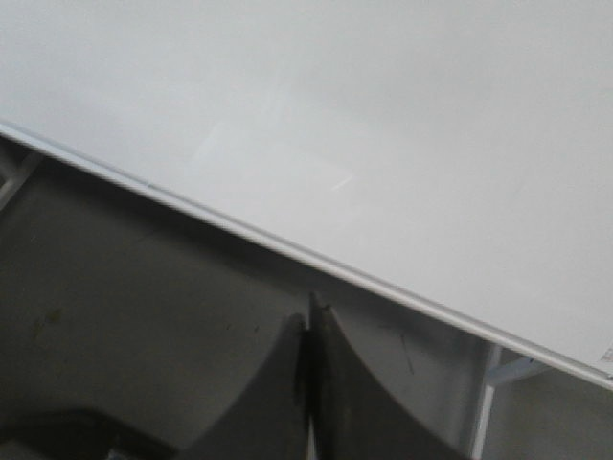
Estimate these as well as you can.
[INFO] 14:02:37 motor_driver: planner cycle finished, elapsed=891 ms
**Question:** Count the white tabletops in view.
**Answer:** There is one white tabletop.

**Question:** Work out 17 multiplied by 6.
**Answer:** 102

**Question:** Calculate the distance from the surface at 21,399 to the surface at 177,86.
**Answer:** Best guess: 93.7 cm.

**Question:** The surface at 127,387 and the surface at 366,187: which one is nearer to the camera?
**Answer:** the surface at 366,187

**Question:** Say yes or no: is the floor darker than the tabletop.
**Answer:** Yes, it's darker.

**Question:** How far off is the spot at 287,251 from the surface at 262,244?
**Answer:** Around 3.1 cm.

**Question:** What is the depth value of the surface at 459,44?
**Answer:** About 36.8 cm from the camera.

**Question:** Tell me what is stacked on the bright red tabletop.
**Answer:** The tabletop is white, not red, and nothing is stacked on it.

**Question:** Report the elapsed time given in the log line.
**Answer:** 891 ms

